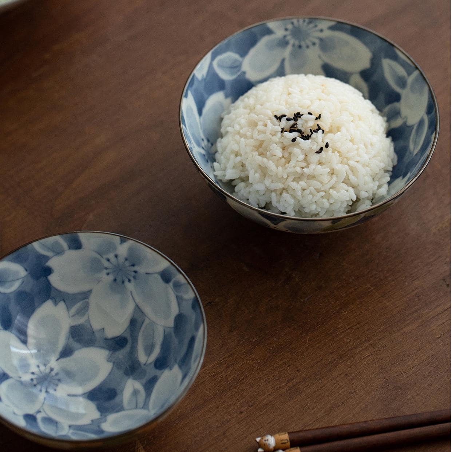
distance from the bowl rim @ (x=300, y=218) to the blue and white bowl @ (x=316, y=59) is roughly twelve centimetres
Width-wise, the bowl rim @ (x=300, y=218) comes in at twelve centimetres.
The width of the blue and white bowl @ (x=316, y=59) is thirteen centimetres.
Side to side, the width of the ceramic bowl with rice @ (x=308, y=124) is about thirteen centimetres.
